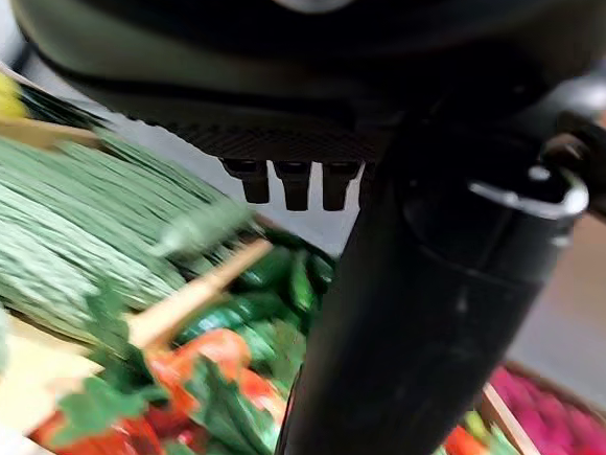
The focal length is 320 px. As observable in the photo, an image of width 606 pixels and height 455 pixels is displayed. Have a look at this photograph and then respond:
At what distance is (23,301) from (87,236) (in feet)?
0.267

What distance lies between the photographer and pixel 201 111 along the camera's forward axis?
0.063 metres

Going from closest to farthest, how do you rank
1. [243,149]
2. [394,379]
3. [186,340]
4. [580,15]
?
[580,15]
[394,379]
[243,149]
[186,340]

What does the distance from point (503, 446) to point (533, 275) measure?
35.7 centimetres

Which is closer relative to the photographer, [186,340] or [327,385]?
[327,385]

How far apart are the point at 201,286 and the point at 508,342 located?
27.3 centimetres

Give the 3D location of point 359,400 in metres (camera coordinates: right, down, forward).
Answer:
(0.012, 0.037, 0.066)

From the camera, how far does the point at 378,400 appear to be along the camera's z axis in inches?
2.54

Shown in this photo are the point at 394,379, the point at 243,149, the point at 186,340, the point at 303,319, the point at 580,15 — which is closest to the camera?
the point at 580,15

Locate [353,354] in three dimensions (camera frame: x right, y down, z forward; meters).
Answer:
(0.011, 0.026, 0.064)

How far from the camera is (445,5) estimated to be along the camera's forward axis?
0.132 feet

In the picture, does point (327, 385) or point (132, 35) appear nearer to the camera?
point (132, 35)

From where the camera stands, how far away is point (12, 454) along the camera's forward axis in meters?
0.115

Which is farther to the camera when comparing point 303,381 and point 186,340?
point 186,340

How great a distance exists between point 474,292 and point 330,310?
1.20 inches

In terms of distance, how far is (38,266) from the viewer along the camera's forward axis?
0.749 feet

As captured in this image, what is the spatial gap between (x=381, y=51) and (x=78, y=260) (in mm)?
283

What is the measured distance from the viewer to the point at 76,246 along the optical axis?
0.868ft

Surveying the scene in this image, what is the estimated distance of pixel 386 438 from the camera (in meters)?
0.068

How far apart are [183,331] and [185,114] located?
0.734ft

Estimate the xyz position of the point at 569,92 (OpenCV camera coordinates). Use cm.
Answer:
(4.4, -2.2, 5.0)

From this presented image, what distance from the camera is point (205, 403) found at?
0.146 m

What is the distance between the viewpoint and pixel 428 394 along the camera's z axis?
0.201ft
